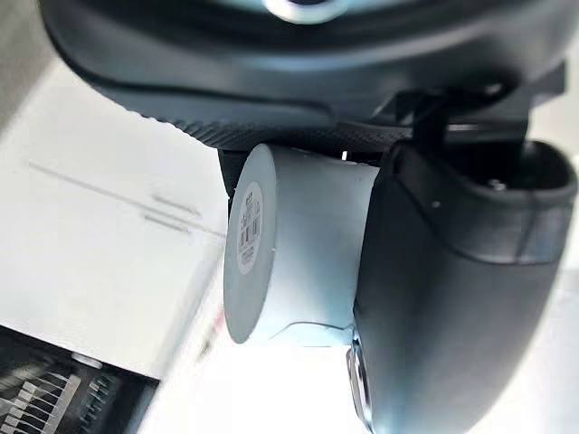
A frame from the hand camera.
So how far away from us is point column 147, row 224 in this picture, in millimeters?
794mm
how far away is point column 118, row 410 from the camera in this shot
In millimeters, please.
707mm
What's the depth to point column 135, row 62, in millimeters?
45mm
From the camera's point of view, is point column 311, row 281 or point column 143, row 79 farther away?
point column 311, row 281
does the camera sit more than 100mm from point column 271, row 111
no
